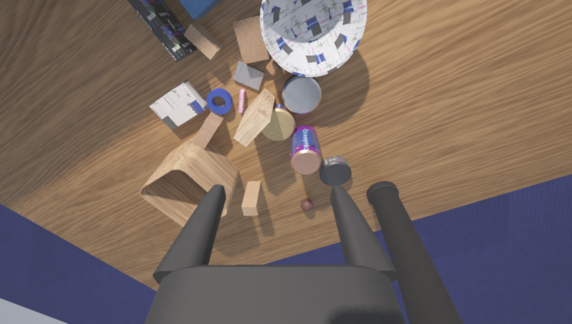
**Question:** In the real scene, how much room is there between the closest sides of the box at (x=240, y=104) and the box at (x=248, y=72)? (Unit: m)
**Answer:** 0.013

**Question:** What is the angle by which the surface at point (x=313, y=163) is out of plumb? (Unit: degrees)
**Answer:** 90

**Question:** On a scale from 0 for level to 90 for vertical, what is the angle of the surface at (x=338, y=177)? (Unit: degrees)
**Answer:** 0

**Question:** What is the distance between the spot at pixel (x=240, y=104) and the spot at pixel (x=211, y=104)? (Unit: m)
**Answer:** 0.066

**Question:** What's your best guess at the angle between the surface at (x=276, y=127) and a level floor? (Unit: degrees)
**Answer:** 0

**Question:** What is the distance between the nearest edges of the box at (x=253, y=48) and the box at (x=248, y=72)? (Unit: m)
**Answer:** 0.005

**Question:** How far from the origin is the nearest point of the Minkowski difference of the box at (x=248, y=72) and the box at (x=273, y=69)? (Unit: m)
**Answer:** 0.020

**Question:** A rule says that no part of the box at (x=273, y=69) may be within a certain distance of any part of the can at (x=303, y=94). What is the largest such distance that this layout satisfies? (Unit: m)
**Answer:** 0.033

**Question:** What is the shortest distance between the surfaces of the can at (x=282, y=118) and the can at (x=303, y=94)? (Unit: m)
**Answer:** 0.005

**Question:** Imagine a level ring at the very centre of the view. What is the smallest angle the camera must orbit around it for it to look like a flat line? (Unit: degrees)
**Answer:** 54

